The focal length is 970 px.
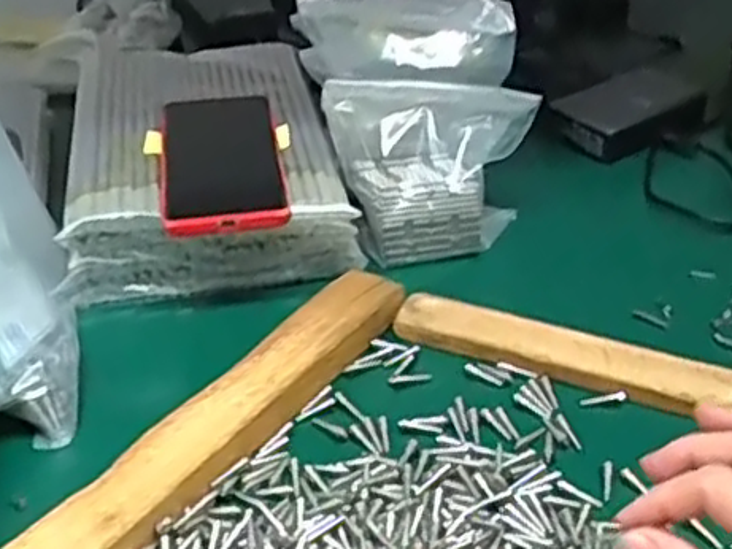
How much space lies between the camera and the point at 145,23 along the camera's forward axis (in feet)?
3.13

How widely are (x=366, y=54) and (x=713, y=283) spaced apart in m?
0.28

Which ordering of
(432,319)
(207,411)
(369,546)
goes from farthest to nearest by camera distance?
(432,319), (207,411), (369,546)

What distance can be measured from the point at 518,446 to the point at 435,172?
8.38 inches

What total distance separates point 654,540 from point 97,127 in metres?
0.48

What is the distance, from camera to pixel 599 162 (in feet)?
2.56

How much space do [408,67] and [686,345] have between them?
25.5 cm

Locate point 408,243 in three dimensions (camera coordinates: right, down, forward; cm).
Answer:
(2.9, -2.1, 65.7)

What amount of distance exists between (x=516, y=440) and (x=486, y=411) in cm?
2.5

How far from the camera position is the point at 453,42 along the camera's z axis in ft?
2.14

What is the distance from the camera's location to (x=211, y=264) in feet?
2.07

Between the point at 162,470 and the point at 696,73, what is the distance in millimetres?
659

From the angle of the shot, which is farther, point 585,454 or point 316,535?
point 585,454

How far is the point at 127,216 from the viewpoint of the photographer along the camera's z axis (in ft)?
1.93

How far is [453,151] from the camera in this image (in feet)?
2.17

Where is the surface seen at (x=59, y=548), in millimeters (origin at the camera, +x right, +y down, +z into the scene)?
(-137, 122, 437)

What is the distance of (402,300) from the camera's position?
609 mm

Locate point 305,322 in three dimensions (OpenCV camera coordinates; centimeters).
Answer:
(-3.6, 2.9, 58.4)

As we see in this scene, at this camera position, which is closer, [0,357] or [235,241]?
[0,357]

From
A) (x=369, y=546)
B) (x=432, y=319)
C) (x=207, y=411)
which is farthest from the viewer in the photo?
(x=432, y=319)

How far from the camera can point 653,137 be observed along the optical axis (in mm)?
805

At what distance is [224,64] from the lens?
0.78m
